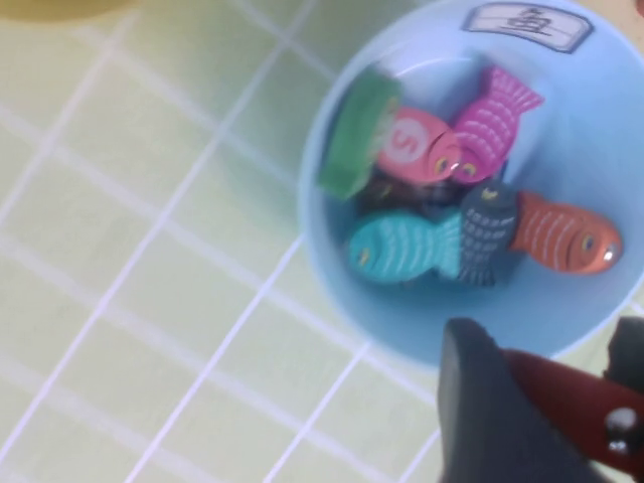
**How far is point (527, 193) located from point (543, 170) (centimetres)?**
Roughly 1.1 centimetres.

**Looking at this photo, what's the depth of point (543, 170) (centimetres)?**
It's 23.5 centimetres away.

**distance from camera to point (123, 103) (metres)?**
0.226 metres, roughly.

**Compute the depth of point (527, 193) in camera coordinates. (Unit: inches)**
Roughly 9.3 inches.

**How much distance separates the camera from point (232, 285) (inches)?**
I'd say 9.5 inches.

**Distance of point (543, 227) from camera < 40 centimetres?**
Yes.

